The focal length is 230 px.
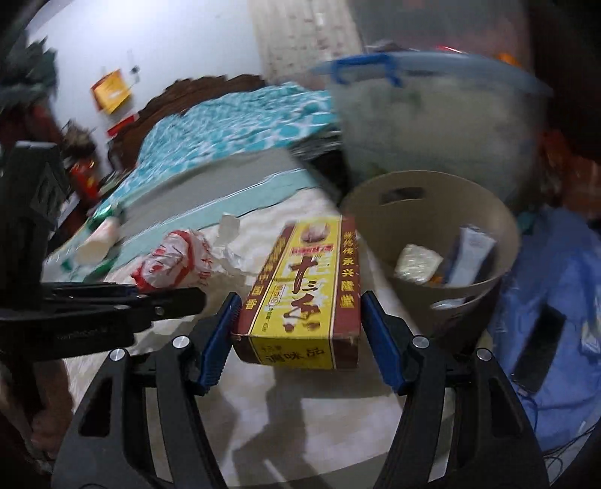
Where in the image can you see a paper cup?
(98, 240)

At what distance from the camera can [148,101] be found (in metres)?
1.601

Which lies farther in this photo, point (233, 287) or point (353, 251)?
point (233, 287)

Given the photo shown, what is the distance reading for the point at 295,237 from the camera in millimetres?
158

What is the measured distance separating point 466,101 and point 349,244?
25.6cm

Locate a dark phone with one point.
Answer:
(536, 350)

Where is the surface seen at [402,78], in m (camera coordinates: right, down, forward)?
(0.142, -0.225, 0.238)

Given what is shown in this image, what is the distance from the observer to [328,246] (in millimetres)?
139

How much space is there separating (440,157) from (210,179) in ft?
1.394

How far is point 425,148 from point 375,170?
0.509 ft

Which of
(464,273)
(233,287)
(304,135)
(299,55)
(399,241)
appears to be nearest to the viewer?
(233,287)

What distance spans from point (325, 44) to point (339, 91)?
118.1 cm

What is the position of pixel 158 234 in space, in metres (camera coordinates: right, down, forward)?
(-0.211, -0.010, 0.301)

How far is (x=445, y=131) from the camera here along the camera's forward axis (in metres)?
0.246

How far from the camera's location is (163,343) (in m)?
0.150

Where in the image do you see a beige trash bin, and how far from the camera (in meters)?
[485,210], 0.231 meters

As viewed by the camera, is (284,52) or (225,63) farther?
(225,63)

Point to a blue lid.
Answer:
(463,64)

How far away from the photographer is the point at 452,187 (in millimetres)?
272

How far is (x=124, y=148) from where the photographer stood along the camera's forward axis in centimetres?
166.2

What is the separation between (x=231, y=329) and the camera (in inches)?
3.71
